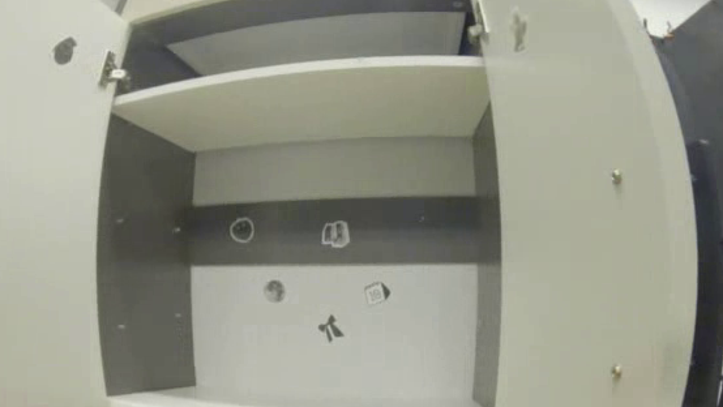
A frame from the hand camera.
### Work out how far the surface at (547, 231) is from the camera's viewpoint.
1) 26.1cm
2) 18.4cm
1

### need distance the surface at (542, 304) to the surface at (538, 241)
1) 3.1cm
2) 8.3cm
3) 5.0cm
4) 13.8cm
3

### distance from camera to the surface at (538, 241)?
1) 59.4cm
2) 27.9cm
2

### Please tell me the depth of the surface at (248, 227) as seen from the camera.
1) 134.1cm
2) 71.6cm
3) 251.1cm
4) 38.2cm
2

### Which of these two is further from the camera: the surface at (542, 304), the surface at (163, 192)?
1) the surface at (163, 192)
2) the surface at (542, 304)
1

